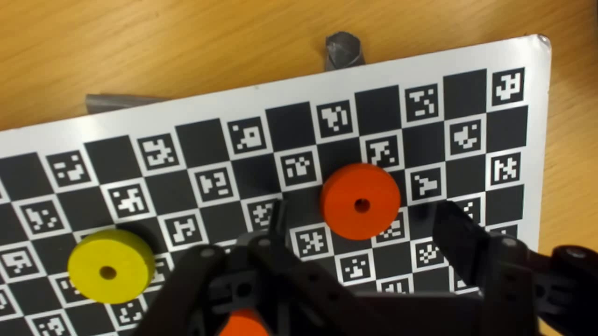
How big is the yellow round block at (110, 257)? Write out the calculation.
Physical size ≈ 3.7 cm
Edges: (106, 229), (117, 304)
Size in pixels = √((117 − 106)² + (304 − 229)²) = 76 px
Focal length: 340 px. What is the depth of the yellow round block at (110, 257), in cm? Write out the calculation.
Depth = focal length × physical size ÷ size in pixels = 340 × 3.7 ÷ 76 = 16.6 cm
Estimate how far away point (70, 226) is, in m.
0.160
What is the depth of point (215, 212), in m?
0.163
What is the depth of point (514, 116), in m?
0.160
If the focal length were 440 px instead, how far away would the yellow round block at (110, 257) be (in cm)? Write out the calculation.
Depth = focal length × physical size ÷ size in pixels = 440 × 3.7 ÷ 76 = 21.4 cm
